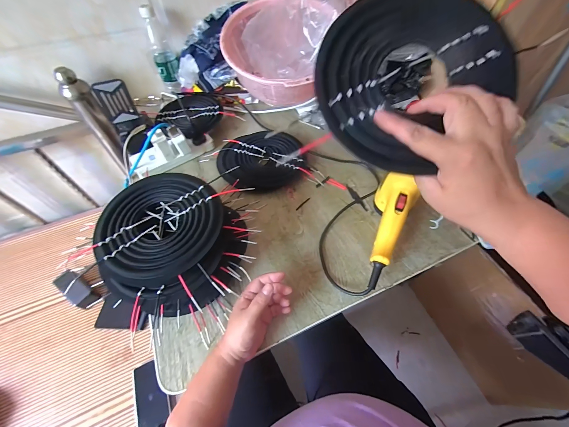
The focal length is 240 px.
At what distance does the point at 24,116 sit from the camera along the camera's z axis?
2.277ft

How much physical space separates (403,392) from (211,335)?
38.6 centimetres

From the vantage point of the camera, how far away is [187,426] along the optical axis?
0.271 meters

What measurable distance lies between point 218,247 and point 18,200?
899 mm

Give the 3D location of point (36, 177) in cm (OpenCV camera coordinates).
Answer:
(-83.8, -12.1, 81.1)

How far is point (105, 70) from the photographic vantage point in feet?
2.175

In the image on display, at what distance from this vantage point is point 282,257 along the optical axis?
1.487 feet

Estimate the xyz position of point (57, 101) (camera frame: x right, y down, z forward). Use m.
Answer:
(-0.633, -0.312, 0.669)

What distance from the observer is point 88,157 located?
86.3cm

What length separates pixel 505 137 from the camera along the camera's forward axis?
196 millimetres

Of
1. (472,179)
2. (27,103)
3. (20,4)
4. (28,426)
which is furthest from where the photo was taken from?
(27,103)

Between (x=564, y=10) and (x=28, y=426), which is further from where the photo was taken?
(x=28, y=426)

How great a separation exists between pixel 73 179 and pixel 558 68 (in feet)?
4.535

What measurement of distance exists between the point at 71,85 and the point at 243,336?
0.744m

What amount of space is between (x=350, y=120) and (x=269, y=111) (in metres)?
0.537

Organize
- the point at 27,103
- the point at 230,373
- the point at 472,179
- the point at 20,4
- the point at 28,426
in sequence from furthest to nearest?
the point at 27,103
the point at 28,426
the point at 20,4
the point at 230,373
the point at 472,179

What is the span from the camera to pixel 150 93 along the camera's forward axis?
736 millimetres

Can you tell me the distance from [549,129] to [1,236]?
152.3cm

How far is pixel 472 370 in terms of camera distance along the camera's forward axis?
895 millimetres

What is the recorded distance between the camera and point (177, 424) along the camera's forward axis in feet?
0.900

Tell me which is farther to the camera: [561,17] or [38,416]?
[38,416]

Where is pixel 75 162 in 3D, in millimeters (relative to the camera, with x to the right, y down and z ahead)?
(-708, -172, 813)

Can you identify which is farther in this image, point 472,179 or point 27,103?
point 27,103
